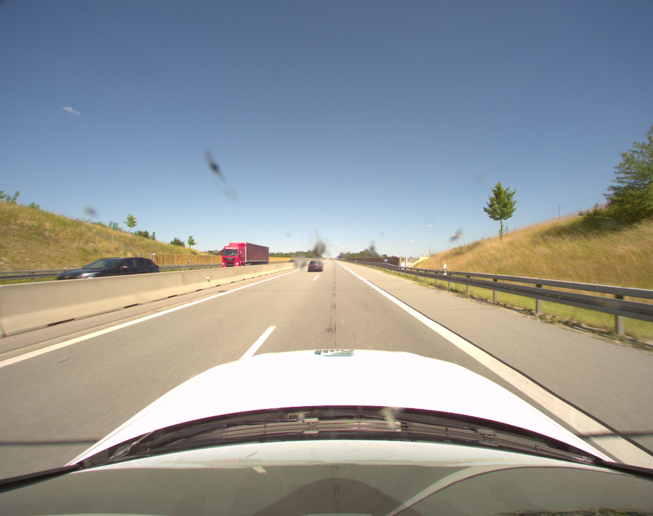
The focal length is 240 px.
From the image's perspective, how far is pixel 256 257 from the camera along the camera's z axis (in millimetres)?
41103

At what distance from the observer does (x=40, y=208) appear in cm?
3066

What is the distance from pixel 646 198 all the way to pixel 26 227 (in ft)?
159

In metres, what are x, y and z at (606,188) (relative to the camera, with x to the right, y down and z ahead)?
(15.91, -3.91, 14.11)

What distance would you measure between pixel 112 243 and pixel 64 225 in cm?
502

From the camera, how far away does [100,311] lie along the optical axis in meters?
6.83

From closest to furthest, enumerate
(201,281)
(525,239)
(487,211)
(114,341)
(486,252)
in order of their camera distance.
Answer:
(114,341) → (201,281) → (525,239) → (486,252) → (487,211)

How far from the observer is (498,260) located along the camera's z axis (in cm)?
1768

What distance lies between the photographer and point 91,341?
4.59m

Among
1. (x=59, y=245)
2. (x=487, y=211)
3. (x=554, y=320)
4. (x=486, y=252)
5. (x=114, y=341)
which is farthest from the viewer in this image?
(x=59, y=245)

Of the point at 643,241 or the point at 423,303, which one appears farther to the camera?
the point at 643,241

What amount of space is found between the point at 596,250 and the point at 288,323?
15.5 meters

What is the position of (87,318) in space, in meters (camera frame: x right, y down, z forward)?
(-6.34, 1.58, 6.37)

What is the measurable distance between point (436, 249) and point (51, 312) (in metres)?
34.3

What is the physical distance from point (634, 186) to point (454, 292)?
12095 mm

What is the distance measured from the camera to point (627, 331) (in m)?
5.07

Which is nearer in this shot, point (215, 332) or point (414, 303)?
point (215, 332)

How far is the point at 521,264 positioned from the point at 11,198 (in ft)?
199

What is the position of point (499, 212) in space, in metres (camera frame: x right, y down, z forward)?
(14.74, -3.77, 21.35)

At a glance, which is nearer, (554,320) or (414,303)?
(554,320)

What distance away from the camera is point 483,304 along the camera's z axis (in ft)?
25.2

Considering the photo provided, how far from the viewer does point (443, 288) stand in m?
12.0

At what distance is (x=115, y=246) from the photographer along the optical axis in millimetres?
31513
